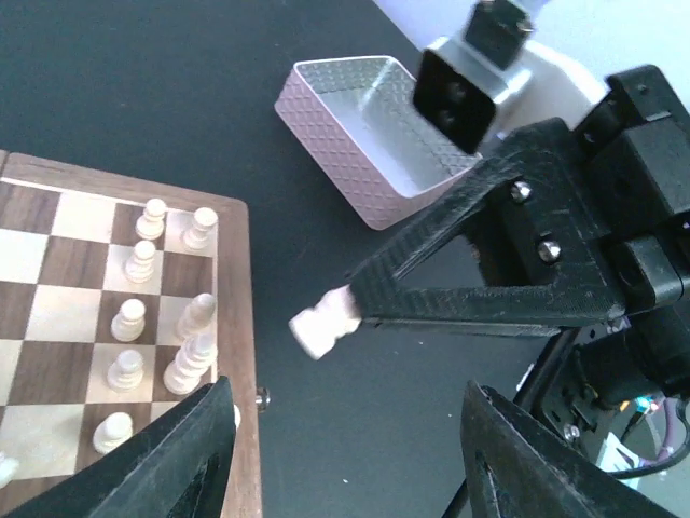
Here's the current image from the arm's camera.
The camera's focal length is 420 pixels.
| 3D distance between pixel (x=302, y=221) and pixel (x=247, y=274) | 3.8 inches |
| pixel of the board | (x=244, y=280) |
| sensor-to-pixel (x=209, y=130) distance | 14.4 inches |
